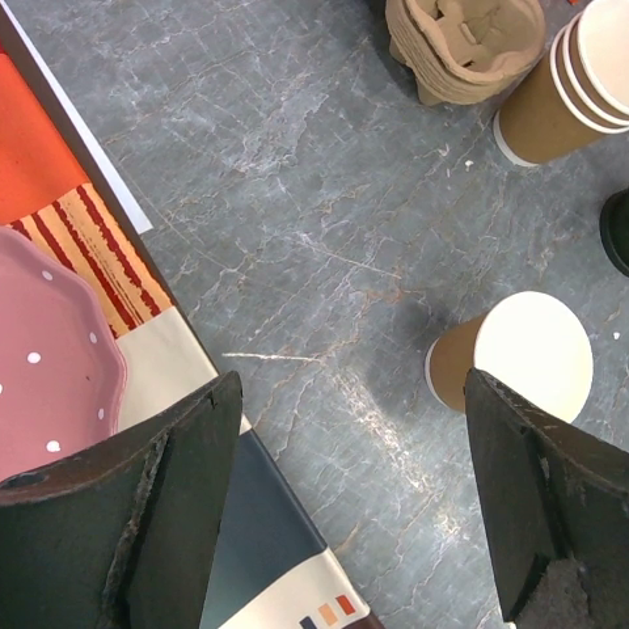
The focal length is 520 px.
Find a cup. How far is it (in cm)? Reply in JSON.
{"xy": [531, 343], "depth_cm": 31.3}
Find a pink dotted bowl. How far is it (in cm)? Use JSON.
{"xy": [28, 366], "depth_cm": 29.2}
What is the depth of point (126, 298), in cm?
31.9
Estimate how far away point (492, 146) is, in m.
0.44
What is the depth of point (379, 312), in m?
0.38
